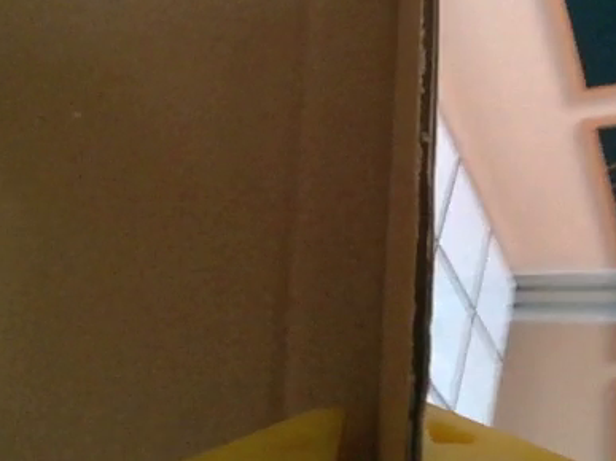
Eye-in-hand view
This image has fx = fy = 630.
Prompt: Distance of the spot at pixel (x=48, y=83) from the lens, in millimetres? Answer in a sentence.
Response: From the viewpoint of this photo, the spot at pixel (x=48, y=83) is 162 millimetres away.

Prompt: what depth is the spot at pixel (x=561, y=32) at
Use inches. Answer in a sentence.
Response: Measured from the camera, the spot at pixel (x=561, y=32) is 19 inches away.

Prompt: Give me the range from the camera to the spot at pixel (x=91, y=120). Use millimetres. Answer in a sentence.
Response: In this image, the depth of the spot at pixel (x=91, y=120) is roughly 157 millimetres.

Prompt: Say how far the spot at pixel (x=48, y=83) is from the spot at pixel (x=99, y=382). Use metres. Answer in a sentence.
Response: Measured in 3D, the distance from the spot at pixel (x=48, y=83) to the spot at pixel (x=99, y=382) is 0.08 metres.

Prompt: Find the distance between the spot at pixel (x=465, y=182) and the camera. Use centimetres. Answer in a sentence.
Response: The z-distance from the camera to the spot at pixel (x=465, y=182) is 57 centimetres.

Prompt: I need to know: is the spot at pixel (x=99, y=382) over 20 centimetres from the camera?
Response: No

